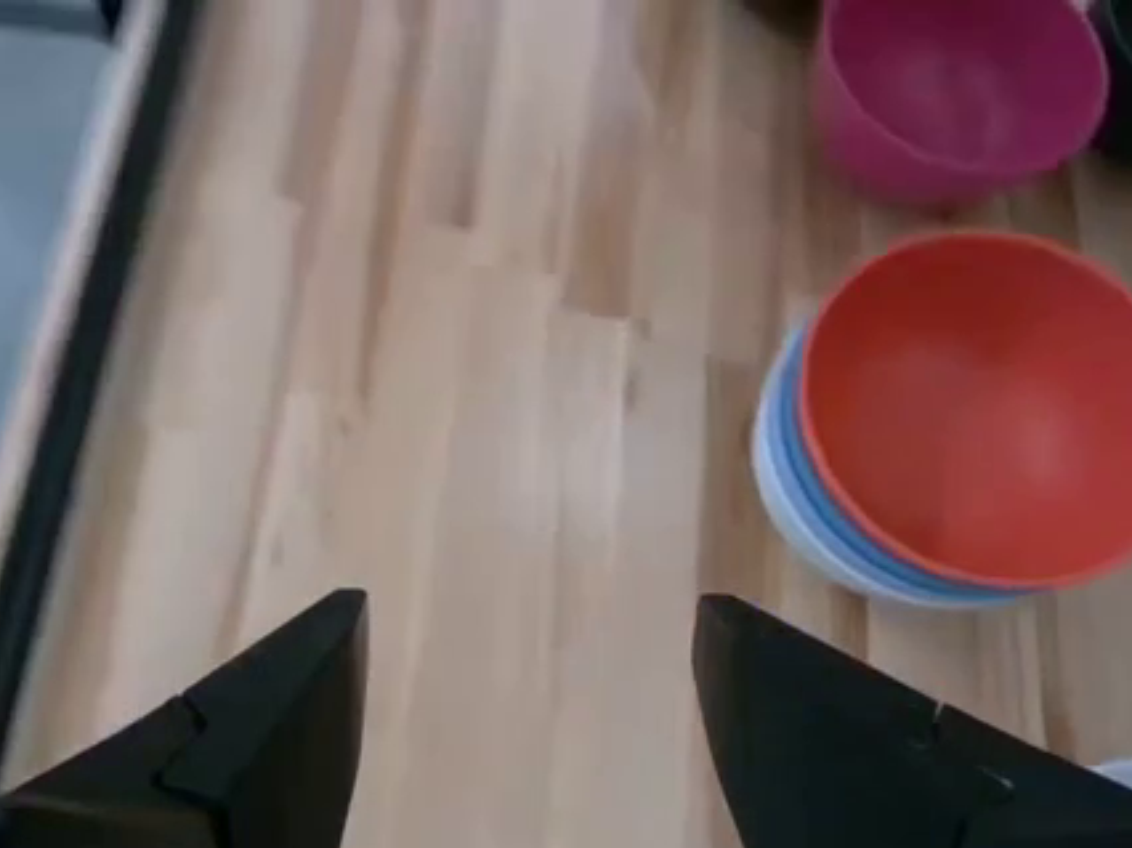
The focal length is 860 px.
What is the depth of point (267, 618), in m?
0.42
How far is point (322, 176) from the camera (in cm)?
50.2
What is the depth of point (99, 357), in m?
0.46
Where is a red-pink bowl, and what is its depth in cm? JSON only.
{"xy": [960, 81], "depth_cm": 50.1}
